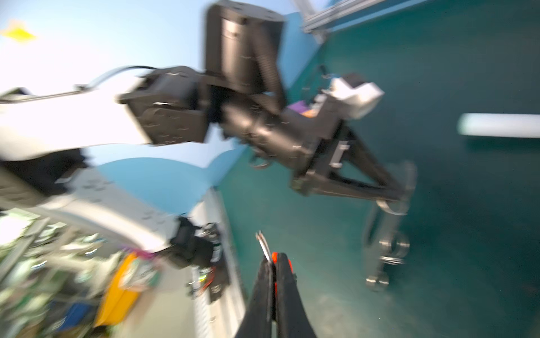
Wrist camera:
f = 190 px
The range from the camera to the spot at column 468, row 217 is 210 mm.
The spot at column 160, row 197 is farther from the camera than the spot at column 243, row 268 by 313 mm.
The vector from the spot at column 468, row 217 to the spot at column 160, row 197 has a length of 830 mm.
The depth of the spot at column 96, row 42 is 523 mm.
